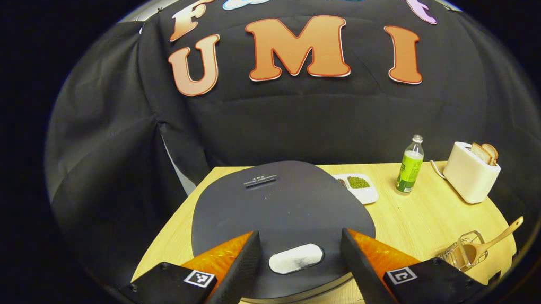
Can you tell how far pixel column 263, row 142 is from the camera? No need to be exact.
74 cm
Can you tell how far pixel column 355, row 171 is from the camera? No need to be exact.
57 cm
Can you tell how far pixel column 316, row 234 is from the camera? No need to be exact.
15 cm
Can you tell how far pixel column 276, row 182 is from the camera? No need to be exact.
25 cm
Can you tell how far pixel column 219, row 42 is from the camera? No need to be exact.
54 cm
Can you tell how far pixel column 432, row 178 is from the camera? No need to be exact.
41 cm
